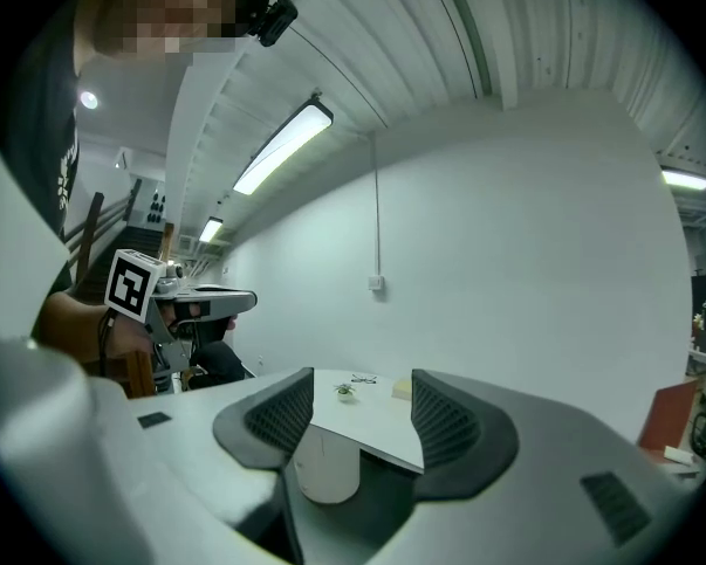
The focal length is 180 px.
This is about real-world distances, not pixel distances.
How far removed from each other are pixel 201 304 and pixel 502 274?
108.8cm

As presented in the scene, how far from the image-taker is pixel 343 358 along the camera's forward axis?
49.60 inches

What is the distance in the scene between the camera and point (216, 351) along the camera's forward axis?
1350mm

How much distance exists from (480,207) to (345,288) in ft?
3.335

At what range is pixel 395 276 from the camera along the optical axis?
1083 millimetres

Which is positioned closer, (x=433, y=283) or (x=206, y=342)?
(x=206, y=342)

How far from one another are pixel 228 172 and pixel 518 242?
268.8 centimetres

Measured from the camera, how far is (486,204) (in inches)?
30.80

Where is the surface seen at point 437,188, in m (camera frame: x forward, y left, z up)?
(0.955, -0.521, 0.580)

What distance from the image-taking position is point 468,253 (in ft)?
2.740

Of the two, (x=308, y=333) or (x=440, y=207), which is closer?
(x=440, y=207)

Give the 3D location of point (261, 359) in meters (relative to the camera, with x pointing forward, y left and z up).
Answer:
(2.052, 1.187, -1.006)

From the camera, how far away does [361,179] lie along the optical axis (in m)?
1.319

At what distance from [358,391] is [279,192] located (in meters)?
2.411

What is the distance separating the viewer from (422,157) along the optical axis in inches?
40.16

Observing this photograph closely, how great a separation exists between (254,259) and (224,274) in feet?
5.500

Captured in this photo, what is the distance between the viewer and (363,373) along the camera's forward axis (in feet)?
3.610

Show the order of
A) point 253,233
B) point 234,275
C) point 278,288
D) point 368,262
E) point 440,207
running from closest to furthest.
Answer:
1. point 440,207
2. point 368,262
3. point 278,288
4. point 253,233
5. point 234,275

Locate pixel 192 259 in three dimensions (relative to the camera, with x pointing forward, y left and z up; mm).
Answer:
(3542, 4038, 579)

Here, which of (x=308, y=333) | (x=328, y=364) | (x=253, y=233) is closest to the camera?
(x=328, y=364)

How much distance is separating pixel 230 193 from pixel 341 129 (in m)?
1.751

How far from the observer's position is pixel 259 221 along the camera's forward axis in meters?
2.398

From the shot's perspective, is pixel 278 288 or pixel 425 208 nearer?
pixel 425 208
